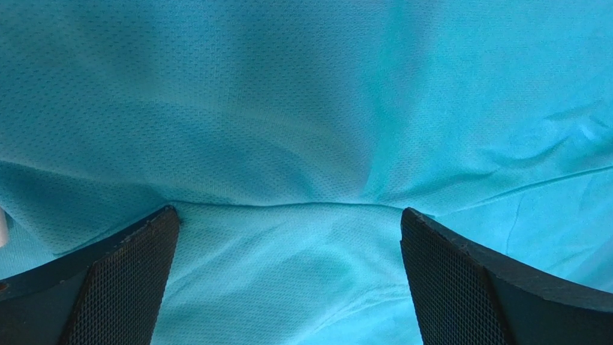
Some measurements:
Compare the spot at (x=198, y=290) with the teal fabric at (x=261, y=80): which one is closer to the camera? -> the teal fabric at (x=261, y=80)
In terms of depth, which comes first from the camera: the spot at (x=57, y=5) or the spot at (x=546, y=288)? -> the spot at (x=546, y=288)
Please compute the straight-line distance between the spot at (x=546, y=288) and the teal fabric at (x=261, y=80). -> about 99 millimeters
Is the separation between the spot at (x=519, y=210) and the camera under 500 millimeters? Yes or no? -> yes
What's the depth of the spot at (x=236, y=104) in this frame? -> about 134 millimeters
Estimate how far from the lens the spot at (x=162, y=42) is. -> about 112 millimeters
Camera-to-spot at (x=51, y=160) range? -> about 117 millimeters
